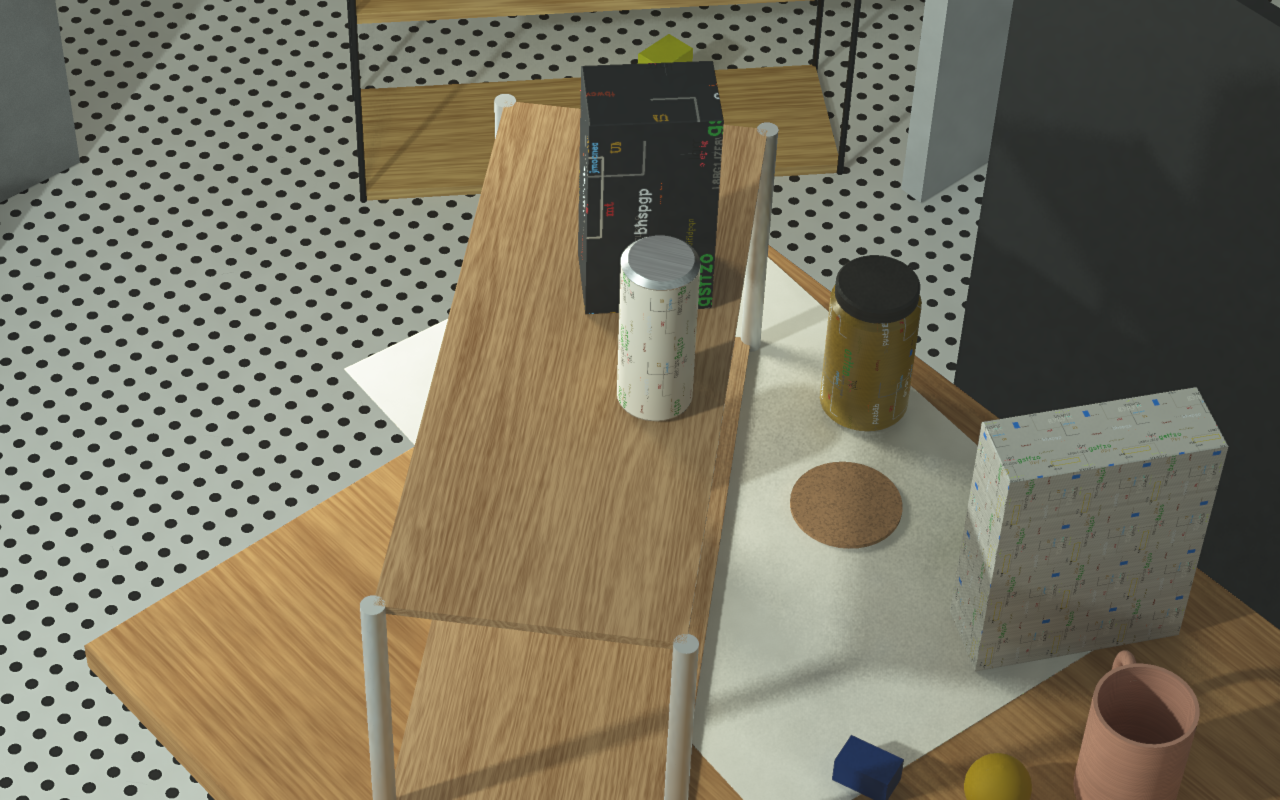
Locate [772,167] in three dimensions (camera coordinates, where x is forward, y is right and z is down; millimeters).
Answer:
(2185, 104, -182)

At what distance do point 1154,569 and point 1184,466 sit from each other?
111 millimetres

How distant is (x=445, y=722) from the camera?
6.697 feet

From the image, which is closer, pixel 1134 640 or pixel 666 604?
pixel 666 604

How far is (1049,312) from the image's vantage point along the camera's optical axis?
2696 millimetres

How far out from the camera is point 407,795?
6.545ft

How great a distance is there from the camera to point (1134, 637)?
2.116 metres

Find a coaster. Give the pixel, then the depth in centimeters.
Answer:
[846, 505], 220.6 centimeters

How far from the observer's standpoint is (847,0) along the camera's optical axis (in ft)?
13.569

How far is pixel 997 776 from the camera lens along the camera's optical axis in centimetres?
197.4

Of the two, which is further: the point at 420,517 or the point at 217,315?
the point at 217,315

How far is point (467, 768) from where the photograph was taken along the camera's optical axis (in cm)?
201.3

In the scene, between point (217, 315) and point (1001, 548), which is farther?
point (217, 315)

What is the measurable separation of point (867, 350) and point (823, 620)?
0.221 m

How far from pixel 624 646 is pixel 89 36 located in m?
2.200

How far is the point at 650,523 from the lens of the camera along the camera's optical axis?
1878mm

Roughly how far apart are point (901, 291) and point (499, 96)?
350 millimetres

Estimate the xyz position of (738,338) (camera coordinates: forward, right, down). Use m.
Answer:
(2.329, 0.082, -0.051)

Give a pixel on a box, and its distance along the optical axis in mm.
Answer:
(1085, 527), 2004 mm
